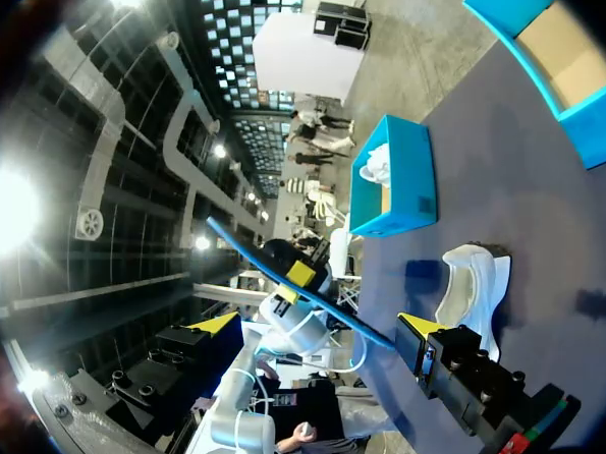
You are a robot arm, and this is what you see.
<question>I'd like to know how much farther the surface at (160, 299) is than the surface at (440, 84) from where the camera is. (in m)</question>
<answer>3.37</answer>
<question>Compare the depth of the surface at (176, 234) and the surface at (197, 249). Which is farther?</question>
<answer>surface at (197, 249)</answer>
<question>which one is more distant the surface at (405, 63) or the surface at (357, 133)</question>
<answer>surface at (357, 133)</answer>
<question>Let me know the depth of the surface at (488, 168). (in m)</question>
<answer>0.29</answer>
<question>Could you tell me how far apart the surface at (176, 234) and the surface at (488, 168) really are? (in m)</question>
<answer>6.70</answer>
<question>how far is the surface at (440, 84) from the surface at (197, 249) in real life
(in m)</question>
<answer>7.24</answer>
<question>distance the surface at (160, 299) and the surface at (405, 63)
(in m)</question>
<answer>7.23</answer>
